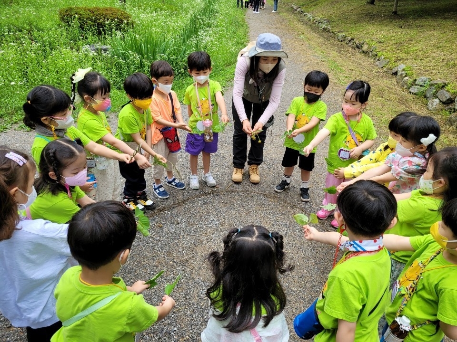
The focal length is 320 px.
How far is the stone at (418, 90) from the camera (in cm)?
782.4
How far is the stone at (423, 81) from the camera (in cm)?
787.5
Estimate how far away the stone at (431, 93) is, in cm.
744.1
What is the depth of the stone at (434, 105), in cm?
703.1
